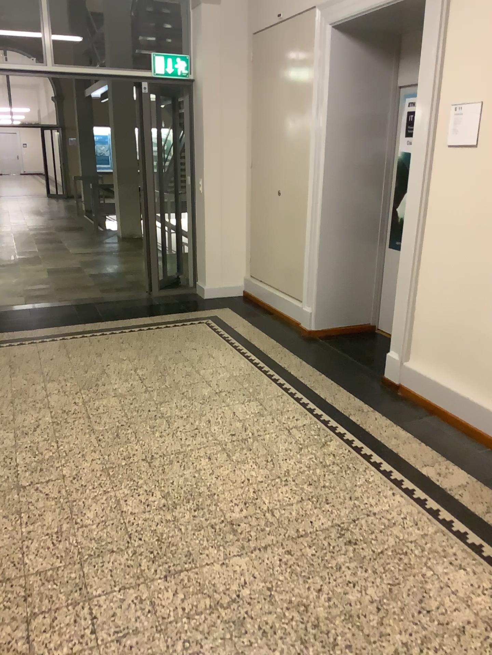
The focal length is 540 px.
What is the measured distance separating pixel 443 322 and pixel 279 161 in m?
2.34

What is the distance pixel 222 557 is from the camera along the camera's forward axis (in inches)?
81.9

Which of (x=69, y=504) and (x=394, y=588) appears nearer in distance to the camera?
(x=394, y=588)

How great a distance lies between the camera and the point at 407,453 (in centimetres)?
281

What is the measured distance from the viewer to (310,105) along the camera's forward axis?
4156mm

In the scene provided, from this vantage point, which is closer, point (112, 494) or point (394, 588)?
point (394, 588)

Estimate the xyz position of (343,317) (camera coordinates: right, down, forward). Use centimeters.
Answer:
(84, -3, 466)

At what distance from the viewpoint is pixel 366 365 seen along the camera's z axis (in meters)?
3.96

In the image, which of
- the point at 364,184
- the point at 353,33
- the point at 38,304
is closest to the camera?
the point at 353,33

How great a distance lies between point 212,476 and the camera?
2609 millimetres

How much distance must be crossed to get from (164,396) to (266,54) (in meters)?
3.28

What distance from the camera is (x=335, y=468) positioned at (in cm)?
268

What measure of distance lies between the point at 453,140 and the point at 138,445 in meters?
2.34

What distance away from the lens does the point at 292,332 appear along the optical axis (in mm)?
4586

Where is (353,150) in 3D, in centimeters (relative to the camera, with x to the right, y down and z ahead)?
(85, -133, 426)

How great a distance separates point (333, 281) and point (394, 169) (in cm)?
101

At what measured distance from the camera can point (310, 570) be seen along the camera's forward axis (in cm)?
203

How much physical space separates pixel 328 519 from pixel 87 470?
1169 mm

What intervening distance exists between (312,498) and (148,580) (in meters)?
0.82

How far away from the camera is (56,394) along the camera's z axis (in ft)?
11.3

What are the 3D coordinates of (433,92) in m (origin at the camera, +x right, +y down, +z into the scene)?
(1.02, -1.24, 2.96)

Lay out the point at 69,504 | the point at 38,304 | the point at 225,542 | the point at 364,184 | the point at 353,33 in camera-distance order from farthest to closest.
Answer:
the point at 38,304
the point at 364,184
the point at 353,33
the point at 69,504
the point at 225,542

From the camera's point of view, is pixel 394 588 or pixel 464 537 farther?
pixel 464 537
